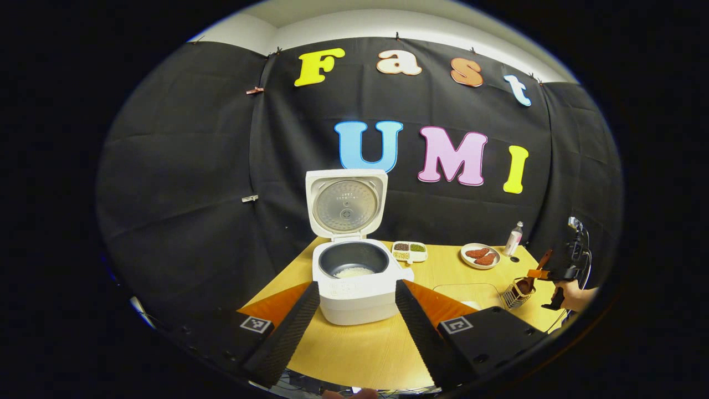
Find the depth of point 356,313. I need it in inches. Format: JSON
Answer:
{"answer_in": 12.6}
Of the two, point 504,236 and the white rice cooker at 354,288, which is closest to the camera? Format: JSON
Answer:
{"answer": "white rice cooker at 354,288"}
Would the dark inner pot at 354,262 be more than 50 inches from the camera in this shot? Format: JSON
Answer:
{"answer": false}
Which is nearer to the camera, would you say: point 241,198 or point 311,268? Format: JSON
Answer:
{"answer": "point 311,268"}
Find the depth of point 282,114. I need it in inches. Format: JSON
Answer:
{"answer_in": 30.8}
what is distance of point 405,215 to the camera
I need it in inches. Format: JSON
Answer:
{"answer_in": 33.5}
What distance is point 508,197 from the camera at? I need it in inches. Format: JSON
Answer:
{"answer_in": 25.0}
